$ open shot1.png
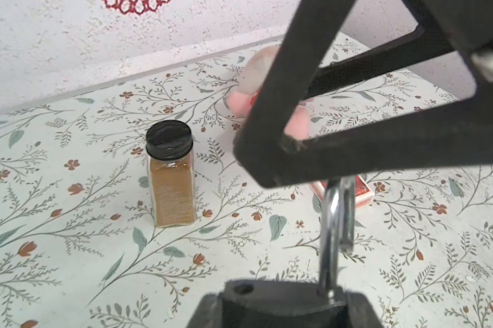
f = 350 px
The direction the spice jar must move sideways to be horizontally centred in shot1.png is right.
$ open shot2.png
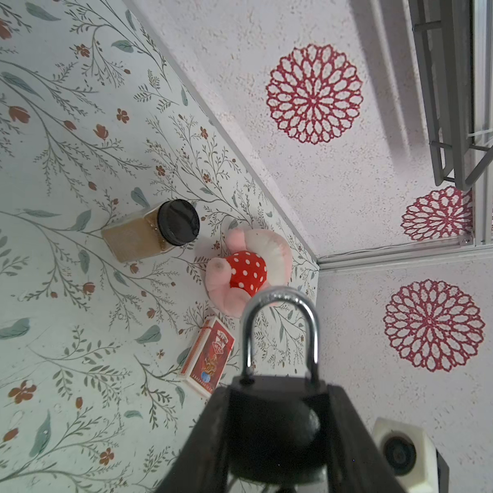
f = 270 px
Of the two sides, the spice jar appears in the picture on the left.
